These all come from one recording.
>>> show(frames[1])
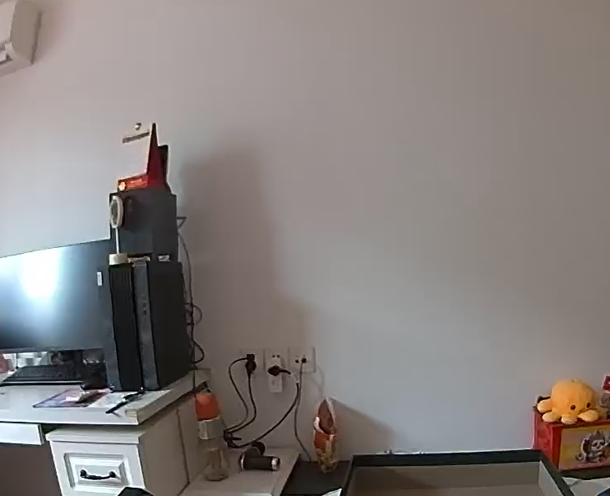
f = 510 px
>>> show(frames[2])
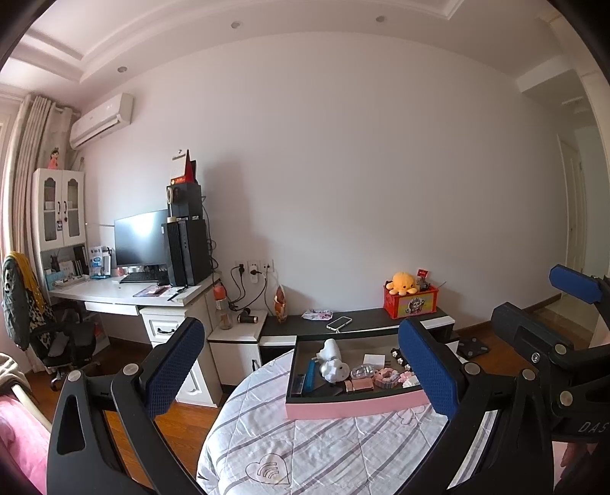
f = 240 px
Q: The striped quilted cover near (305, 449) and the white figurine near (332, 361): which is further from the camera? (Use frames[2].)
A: white figurine
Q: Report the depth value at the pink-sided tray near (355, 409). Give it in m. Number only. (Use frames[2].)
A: 0.34
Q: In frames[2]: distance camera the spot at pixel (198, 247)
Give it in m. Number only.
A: 1.28
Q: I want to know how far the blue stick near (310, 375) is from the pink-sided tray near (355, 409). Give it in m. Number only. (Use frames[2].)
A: 0.13
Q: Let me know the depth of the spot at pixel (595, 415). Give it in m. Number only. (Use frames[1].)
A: 1.30
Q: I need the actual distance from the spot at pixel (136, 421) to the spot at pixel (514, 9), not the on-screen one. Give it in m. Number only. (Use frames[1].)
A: 1.81
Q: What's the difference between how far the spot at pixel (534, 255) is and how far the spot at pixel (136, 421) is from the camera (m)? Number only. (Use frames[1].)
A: 0.40
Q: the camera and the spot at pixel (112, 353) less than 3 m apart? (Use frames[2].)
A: Yes
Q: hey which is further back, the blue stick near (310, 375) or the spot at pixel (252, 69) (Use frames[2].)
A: spot at pixel (252, 69)
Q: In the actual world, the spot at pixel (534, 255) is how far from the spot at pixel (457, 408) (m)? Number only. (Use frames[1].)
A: 0.57
